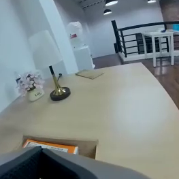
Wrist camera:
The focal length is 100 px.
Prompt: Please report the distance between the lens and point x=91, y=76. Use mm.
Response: approximately 770 mm

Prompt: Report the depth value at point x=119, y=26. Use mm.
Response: approximately 4455 mm

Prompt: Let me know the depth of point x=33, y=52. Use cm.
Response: approximately 45 cm

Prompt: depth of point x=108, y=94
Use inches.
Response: approximately 21 in

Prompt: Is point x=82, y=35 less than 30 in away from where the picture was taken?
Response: nope

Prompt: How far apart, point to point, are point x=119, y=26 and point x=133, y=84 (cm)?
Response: approximately 484 cm

